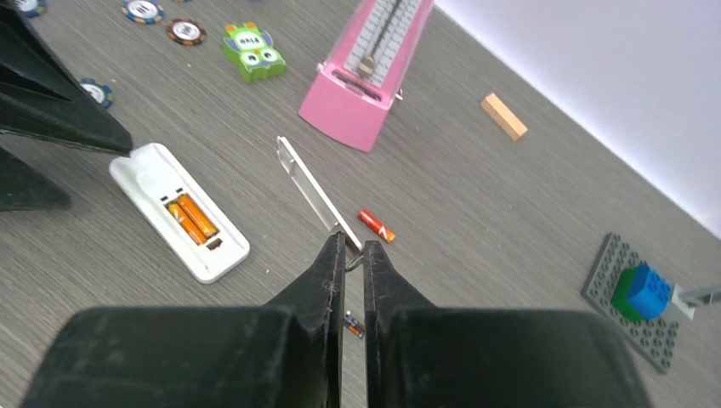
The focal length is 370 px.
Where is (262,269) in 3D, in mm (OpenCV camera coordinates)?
(-88, 56, 321)

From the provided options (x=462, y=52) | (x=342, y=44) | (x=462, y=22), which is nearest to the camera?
(x=342, y=44)

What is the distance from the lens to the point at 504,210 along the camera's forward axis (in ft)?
1.511

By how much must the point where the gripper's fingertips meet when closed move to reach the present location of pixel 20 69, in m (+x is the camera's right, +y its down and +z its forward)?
(-0.168, -0.085, 0.033)

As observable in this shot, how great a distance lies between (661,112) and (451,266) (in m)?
0.464

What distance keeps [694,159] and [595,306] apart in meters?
0.353

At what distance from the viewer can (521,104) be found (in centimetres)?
58.2

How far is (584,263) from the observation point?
47.0cm

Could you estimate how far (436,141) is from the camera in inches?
18.58

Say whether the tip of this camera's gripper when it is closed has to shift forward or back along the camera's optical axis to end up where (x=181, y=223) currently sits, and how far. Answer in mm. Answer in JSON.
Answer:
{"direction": "forward", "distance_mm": 144}

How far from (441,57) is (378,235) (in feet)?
1.094

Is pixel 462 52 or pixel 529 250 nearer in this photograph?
pixel 529 250

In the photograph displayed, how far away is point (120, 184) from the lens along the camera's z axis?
0.976 feet

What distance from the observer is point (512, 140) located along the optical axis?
530mm

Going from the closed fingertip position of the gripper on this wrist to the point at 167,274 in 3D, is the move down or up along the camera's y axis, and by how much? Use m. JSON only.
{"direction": "down", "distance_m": 0.038}

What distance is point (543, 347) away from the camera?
32 millimetres

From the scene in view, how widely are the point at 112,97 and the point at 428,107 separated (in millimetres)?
360

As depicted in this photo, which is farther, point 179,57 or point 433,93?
point 433,93

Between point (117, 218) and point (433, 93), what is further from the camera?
point (433, 93)

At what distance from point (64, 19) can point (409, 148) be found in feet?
1.252

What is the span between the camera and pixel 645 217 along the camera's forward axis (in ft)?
1.855

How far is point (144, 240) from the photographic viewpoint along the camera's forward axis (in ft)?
0.976

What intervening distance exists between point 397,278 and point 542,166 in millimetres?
503

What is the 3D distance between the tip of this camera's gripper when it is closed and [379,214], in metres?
0.242

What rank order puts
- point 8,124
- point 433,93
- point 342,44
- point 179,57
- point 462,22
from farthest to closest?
point 462,22 > point 433,93 > point 179,57 > point 342,44 > point 8,124

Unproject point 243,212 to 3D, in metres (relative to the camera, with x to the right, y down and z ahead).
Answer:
(-0.110, 0.006, 0.338)

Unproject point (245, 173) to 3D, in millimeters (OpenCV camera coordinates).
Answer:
(-114, -30, 356)
